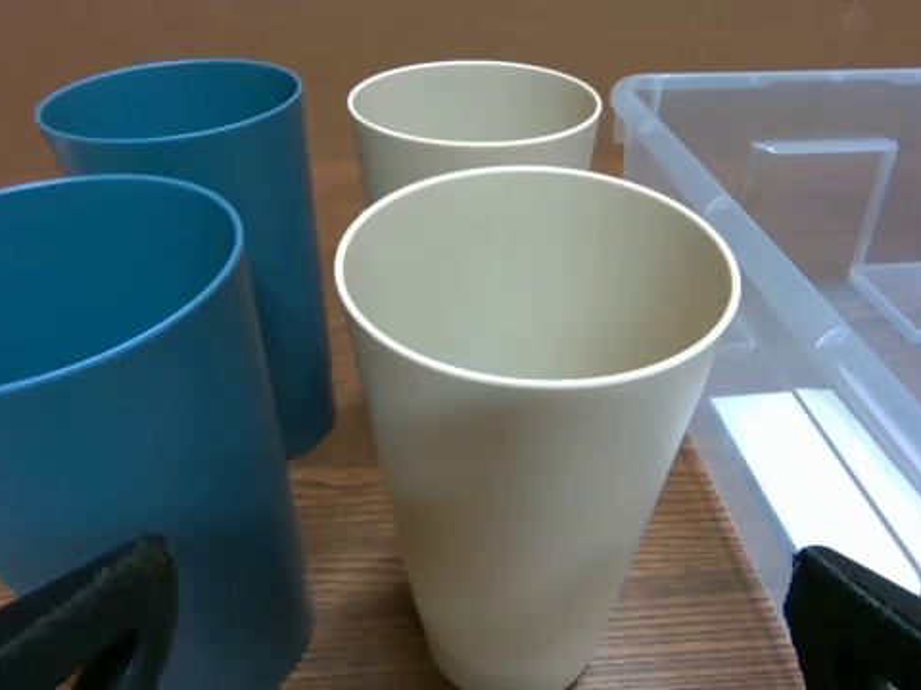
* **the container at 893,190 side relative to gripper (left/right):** right
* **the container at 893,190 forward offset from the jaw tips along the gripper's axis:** 333 mm
